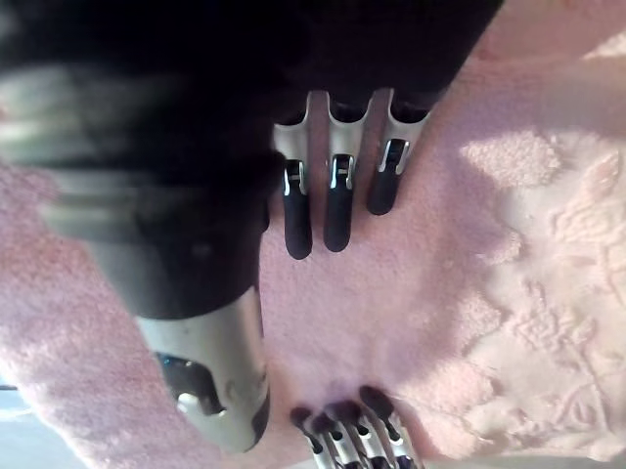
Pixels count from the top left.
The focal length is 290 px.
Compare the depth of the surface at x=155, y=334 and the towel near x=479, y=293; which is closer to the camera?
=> surface at x=155, y=334
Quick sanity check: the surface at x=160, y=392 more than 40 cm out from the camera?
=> no
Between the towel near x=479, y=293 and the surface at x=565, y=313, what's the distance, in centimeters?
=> 5.6
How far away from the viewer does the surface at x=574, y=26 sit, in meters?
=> 0.108
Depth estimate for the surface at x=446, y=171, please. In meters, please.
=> 0.138
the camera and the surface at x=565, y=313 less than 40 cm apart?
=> yes
